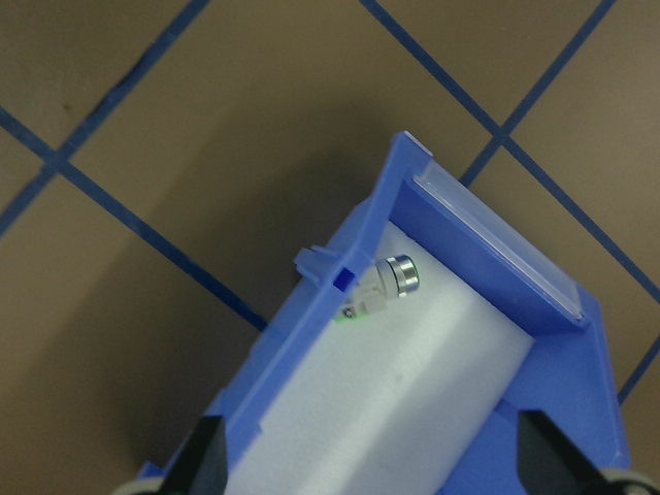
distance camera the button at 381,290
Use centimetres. ~36 cm.
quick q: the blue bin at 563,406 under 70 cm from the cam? Yep.
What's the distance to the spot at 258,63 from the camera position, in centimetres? ~35 cm.
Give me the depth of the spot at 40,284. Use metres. ~0.33 m.
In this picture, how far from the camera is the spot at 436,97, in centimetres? ~38 cm.
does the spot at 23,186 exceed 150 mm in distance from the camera Yep.
